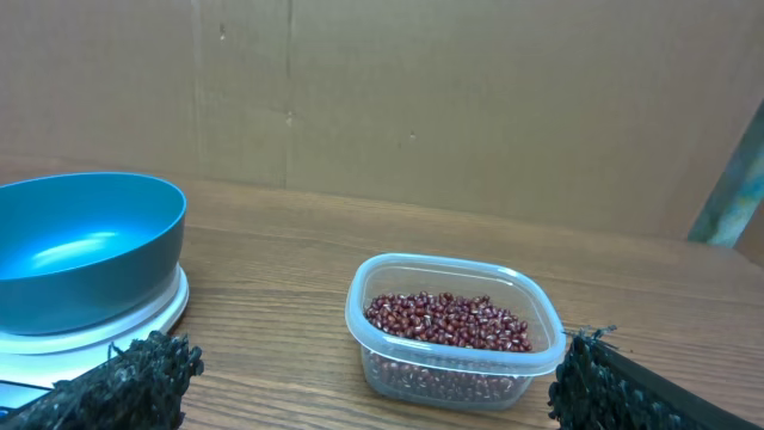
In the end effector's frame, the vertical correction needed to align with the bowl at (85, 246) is 4.1 in down.
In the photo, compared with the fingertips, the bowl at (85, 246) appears higher.
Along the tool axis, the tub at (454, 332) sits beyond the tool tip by 6.3 in.
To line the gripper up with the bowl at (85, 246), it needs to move 10.8 in to the left.
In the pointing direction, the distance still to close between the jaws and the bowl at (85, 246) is 9.4 in.
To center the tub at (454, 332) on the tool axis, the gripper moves 2.2 in to the right and 5.3 in down.
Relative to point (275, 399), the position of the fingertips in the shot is higher.
